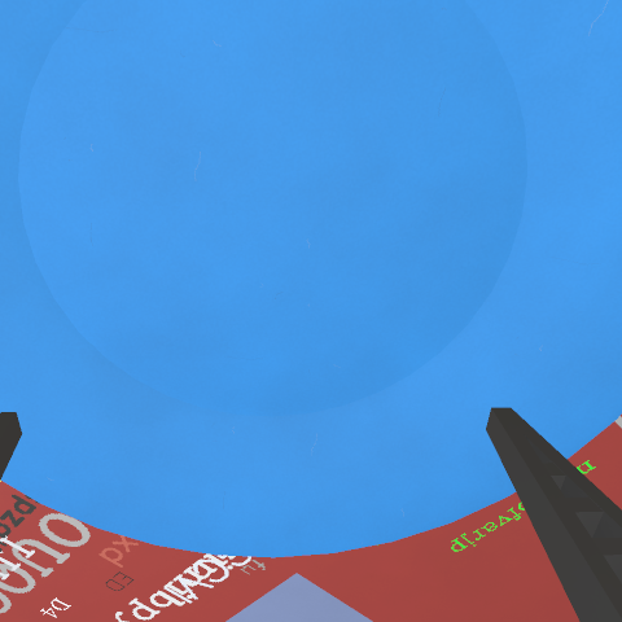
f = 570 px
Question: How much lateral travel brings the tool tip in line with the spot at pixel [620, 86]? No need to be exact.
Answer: 8 cm to the right or so.

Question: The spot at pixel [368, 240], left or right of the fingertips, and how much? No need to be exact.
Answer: For the spot at pixel [368, 240]: 3 cm to the right.

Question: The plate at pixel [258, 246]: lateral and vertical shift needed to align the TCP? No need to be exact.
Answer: 0 cm to the right and 2 cm up to line up with the plate.

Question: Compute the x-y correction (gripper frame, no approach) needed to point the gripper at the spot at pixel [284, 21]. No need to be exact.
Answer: Correction is 1 cm to the right and 8 cm up.

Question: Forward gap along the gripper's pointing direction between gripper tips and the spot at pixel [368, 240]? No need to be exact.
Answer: Around 5 cm forward.

